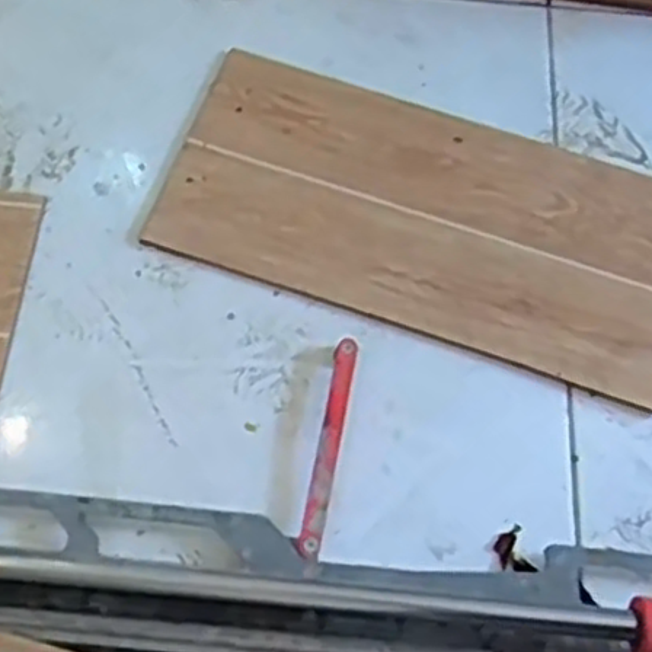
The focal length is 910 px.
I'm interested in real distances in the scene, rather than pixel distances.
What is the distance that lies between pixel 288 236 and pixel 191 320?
0.10 metres

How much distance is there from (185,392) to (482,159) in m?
0.29

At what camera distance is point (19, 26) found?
2.457 feet

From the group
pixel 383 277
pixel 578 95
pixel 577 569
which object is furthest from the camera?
pixel 578 95

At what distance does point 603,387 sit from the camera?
66.0cm

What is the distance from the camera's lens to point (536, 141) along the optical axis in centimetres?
72.6

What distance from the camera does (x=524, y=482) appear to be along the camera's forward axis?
639mm

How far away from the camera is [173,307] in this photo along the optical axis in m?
0.67

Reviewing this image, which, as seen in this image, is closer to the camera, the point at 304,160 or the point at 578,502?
the point at 578,502

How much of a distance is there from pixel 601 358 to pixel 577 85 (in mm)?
244

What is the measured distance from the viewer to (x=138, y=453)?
634mm

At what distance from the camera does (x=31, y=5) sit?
0.76m

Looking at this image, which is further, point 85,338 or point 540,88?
point 540,88

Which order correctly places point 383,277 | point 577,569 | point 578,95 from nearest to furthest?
point 577,569 → point 383,277 → point 578,95

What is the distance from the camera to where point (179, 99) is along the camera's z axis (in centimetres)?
72.5

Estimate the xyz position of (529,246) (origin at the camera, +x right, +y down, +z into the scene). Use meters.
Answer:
(0.154, -0.061, 0.687)

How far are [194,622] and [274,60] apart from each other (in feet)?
1.42

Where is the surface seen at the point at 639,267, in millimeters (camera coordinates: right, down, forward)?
(239, -46, 691)

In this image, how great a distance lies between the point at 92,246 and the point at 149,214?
48 millimetres

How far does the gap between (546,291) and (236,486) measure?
262 mm

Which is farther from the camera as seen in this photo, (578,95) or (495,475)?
(578,95)

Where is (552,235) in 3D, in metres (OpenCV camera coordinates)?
(0.174, -0.071, 0.691)

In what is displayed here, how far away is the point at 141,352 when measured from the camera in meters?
0.66
